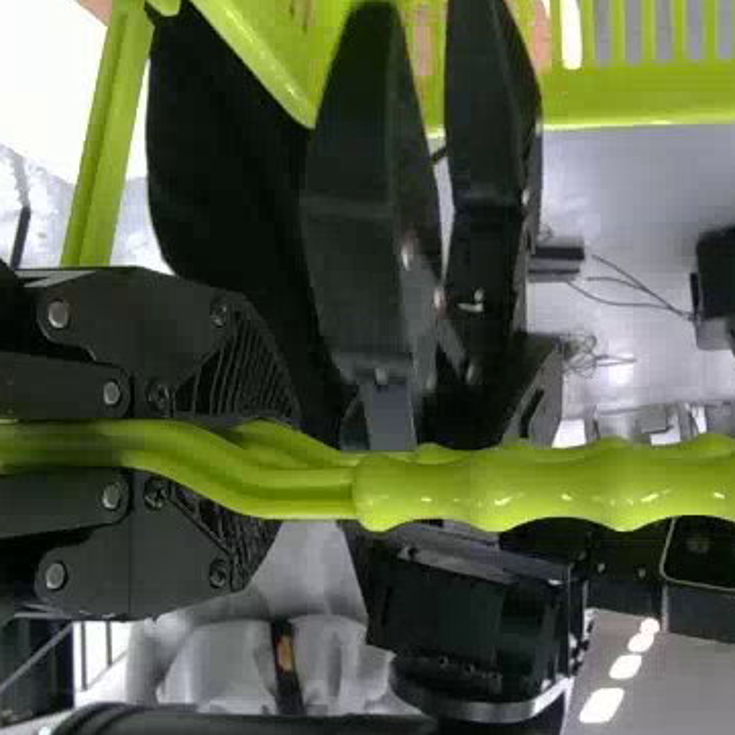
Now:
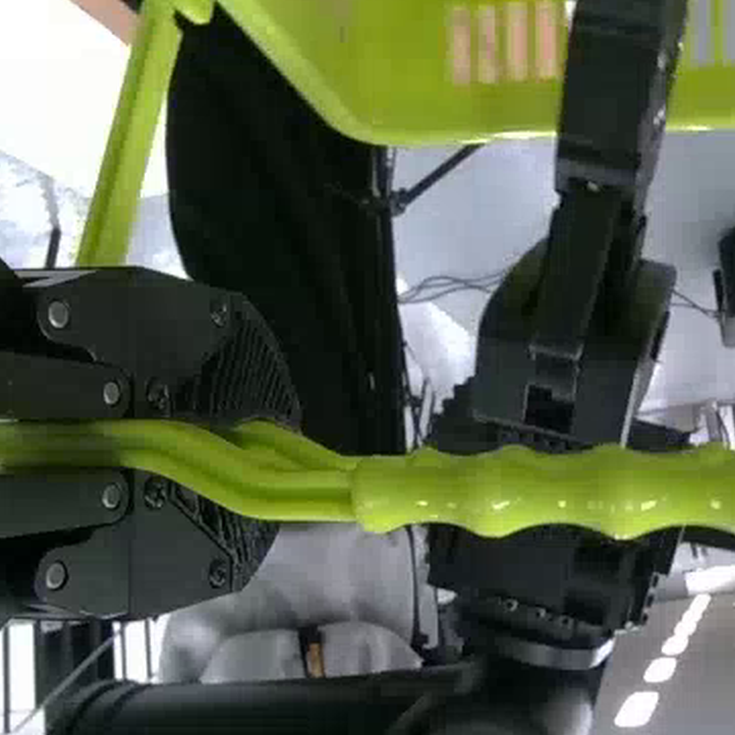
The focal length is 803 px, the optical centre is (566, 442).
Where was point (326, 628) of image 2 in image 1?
[298, 620]
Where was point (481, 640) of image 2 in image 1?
moved
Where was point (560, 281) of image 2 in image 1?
moved
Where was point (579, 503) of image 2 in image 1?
moved
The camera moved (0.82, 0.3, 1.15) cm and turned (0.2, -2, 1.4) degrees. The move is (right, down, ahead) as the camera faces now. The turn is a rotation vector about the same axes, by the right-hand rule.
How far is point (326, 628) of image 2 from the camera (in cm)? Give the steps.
Match in image 1: (298, 620)
Lens distortion: small
With the camera's turn undone = (298, 620) rotated by (-0.2, 2, -1.4) degrees = (333, 627)
Shift in x = 333 - 326 = 7 px, too small to triangulate
Depth by eye ≈ 127.5 cm
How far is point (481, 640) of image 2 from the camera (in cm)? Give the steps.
Match in image 1: it moved, so can't triangulate
Depth by eye ≈ 35.2 cm
